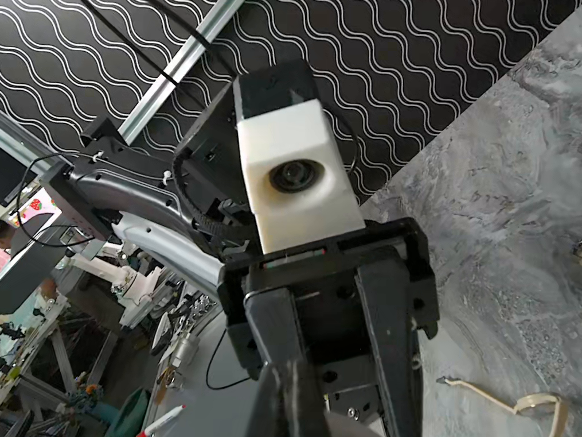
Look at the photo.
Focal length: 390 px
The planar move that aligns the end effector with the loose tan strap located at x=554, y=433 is eight inches to the right and eight inches down.
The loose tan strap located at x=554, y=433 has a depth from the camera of eleven inches.
